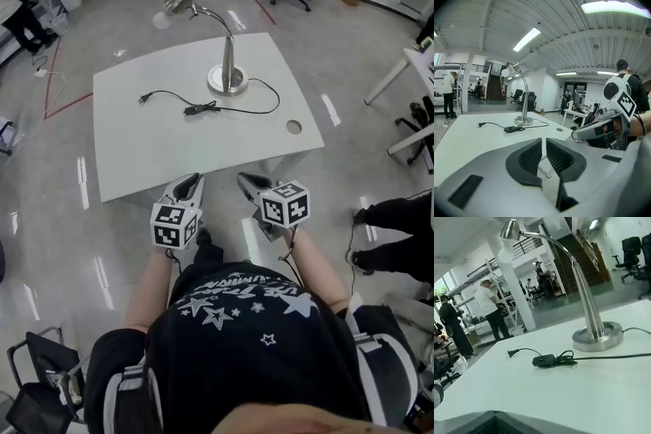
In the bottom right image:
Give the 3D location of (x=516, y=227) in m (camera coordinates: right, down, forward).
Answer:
(-0.059, -0.289, 0.396)

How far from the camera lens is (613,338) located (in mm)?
409

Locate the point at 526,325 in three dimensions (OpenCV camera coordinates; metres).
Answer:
(-0.401, -0.016, 3.785)

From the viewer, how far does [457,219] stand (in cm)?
231.6

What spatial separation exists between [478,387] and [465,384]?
0.288ft

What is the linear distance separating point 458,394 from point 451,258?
4524mm

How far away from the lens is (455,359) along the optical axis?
7.061 feet

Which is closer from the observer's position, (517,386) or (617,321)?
(517,386)

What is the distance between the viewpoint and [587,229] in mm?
5802

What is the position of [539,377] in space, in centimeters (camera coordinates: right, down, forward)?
(-0.5, 13.8, 38.6)

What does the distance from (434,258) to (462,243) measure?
87.6cm

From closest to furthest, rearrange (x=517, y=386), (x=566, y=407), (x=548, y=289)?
(x=566, y=407) → (x=517, y=386) → (x=548, y=289)

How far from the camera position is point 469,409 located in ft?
1.065

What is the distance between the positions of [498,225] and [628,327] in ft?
12.733

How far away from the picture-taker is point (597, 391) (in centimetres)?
27.9

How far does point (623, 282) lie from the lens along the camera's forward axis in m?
4.063

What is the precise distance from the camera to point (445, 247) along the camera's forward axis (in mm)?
3040

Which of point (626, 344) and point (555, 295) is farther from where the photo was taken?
point (555, 295)

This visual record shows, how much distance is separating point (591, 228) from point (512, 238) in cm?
689.0

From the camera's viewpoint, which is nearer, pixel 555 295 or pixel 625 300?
pixel 625 300

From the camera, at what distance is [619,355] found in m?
0.366

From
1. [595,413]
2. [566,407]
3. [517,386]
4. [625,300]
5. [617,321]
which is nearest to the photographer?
[595,413]

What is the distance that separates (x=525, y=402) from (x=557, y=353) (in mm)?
210
